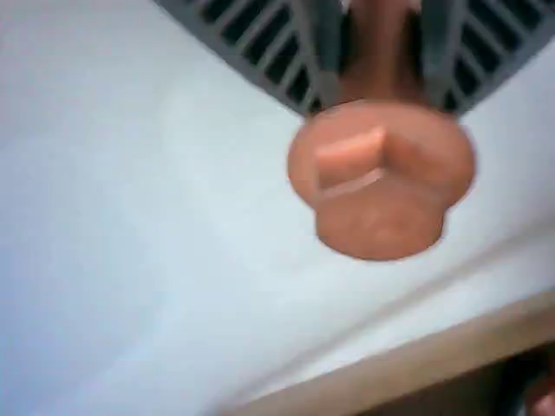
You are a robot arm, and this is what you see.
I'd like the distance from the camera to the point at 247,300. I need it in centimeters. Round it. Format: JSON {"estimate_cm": 18}
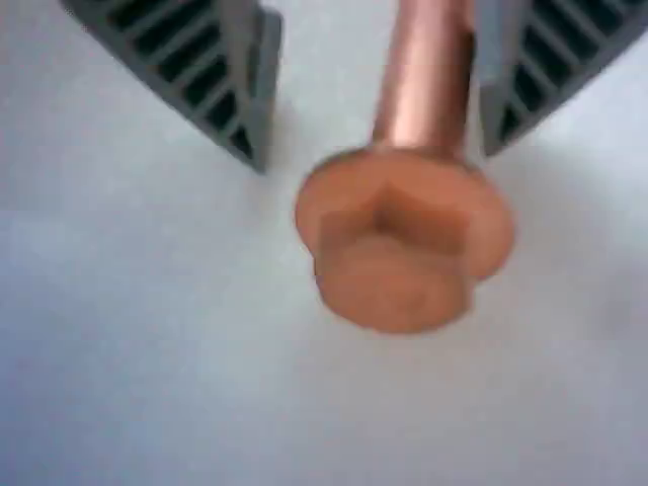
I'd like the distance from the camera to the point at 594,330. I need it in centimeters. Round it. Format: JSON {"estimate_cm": 11}
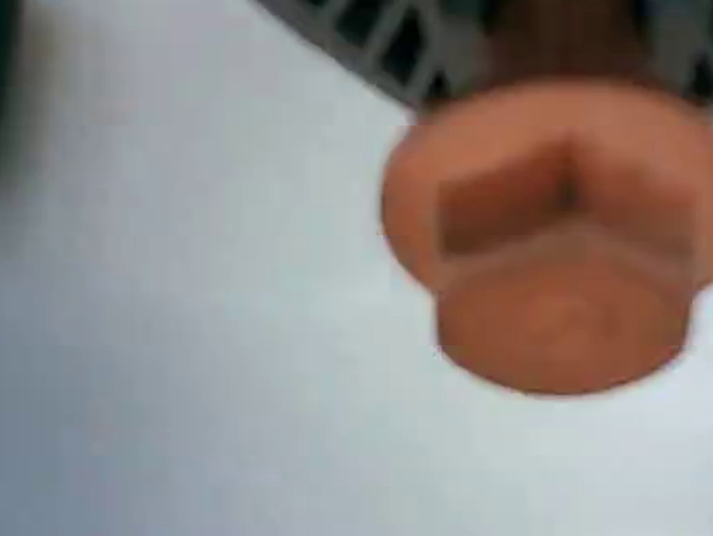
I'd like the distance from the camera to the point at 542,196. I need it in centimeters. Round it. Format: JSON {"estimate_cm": 7}
